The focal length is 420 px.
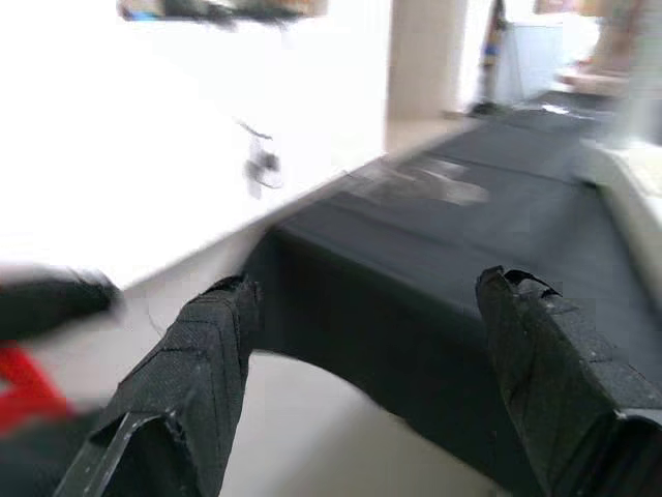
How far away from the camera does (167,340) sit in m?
0.073

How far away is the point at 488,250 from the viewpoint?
0.341 metres

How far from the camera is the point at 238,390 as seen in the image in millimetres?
87

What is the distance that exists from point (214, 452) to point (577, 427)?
0.058m

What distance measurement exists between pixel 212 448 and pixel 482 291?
0.067 meters

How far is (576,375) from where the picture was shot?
6.6cm

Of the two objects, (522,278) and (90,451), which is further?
(522,278)

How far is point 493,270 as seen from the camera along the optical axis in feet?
0.320

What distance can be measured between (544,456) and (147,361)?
0.227ft

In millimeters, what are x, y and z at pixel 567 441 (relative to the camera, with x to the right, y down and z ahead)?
(37, 31, 67)

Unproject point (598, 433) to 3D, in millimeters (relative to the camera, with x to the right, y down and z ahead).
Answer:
(39, 27, 61)

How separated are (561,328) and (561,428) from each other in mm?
16

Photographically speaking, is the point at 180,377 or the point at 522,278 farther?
the point at 522,278

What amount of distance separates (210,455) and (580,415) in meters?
0.059

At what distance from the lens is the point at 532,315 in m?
0.079

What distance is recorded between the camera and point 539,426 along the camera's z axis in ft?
0.245

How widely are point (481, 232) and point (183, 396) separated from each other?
0.343 m

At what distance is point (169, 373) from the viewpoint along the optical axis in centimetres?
6.6

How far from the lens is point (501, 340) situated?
0.294ft

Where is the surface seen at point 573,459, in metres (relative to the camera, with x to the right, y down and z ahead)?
(0.037, 0.033, 0.065)
